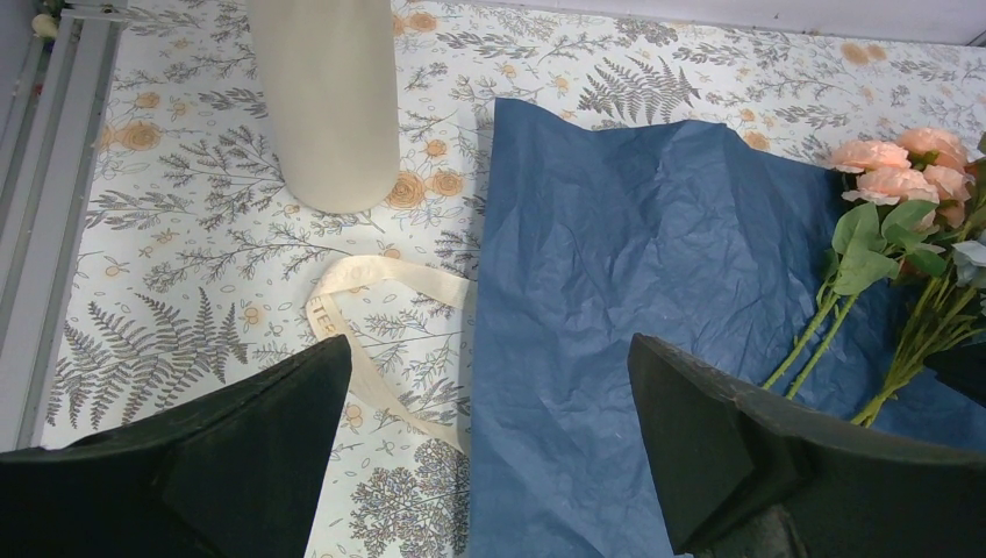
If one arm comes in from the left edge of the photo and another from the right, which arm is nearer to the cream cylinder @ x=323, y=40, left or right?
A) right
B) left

B)

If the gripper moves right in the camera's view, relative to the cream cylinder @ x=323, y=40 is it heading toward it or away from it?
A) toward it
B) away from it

B)

